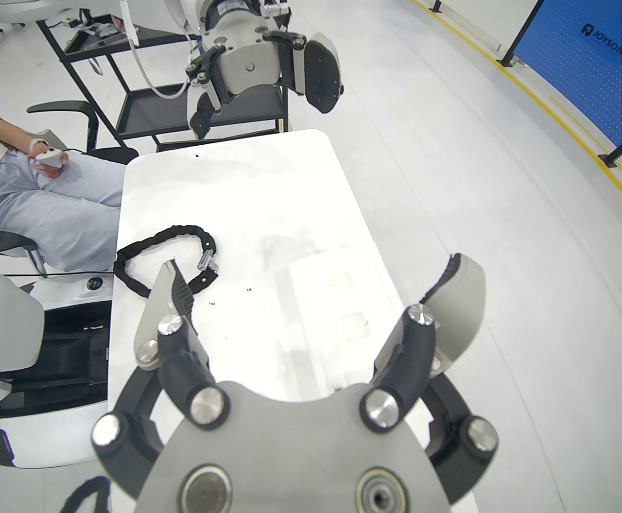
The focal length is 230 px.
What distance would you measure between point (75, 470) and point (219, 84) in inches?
40.27

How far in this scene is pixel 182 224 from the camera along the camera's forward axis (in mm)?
563

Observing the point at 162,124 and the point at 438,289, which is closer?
the point at 438,289

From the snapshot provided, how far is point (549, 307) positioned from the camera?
1.094 meters

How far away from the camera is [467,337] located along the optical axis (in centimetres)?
7.5

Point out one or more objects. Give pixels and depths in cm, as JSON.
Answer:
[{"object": "foam block", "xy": [340, 292], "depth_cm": 47.4}, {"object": "black wheeled cart", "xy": [146, 112], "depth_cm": 103.0}]

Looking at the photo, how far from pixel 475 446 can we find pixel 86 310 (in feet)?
3.359

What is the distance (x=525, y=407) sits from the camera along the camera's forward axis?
0.894m

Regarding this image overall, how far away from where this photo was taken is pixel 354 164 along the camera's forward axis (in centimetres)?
145.3

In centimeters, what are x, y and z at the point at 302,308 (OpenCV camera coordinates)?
(0.0, 12.4, 44.8)

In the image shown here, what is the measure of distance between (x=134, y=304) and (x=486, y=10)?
3483 millimetres

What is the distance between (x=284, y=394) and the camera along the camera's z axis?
0.417 meters

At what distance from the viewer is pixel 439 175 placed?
144.0 centimetres

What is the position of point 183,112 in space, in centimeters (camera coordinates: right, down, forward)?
(-54.0, -59.9, 103.3)

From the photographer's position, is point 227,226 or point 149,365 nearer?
point 149,365

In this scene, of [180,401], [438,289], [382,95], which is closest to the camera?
[180,401]

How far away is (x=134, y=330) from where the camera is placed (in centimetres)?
45.5

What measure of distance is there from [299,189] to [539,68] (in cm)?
260.6
